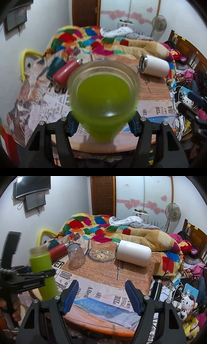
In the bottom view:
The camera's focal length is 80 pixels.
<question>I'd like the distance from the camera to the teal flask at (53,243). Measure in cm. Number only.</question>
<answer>38.2</answer>
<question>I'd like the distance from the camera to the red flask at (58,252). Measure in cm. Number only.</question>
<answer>36.1</answer>
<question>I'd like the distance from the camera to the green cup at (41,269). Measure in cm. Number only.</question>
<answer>14.2</answer>
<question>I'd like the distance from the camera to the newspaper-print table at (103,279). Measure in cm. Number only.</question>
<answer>28.2</answer>
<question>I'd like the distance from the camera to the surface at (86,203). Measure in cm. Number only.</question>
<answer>217.8</answer>
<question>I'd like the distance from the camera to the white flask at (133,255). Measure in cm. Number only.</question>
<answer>27.3</answer>
